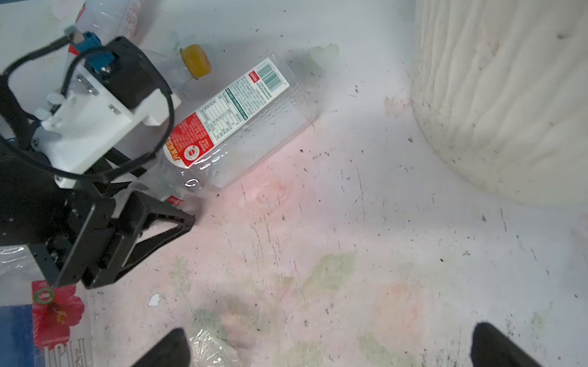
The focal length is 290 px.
I'd like to know the distance between the surface at (81, 16) and the red-and-white label at (239, 121). Measure in cm.
Answer: Around 26.8 centimeters.
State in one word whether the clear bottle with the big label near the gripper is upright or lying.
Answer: Lying
Let me check the distance from the surface at (380, 309) to the surface at (495, 200). Measure in cm.
Answer: Around 13.2 centimeters.
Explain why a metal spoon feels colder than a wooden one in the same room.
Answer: Metal conducts heat away from your hand faster than wood does.
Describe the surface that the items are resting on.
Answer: A stained, scratched white surface
What's the depth to the red-and-white label at (239, 121) (cm)?
Answer: Around 25.4 centimeters.
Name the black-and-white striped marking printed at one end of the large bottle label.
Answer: A barcode
